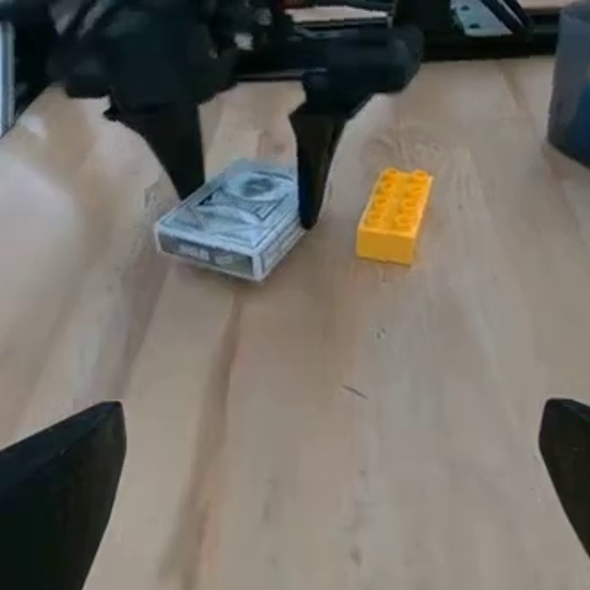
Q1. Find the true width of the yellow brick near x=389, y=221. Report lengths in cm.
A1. 3.1cm

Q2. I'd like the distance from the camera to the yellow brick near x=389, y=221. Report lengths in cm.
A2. 31.4cm

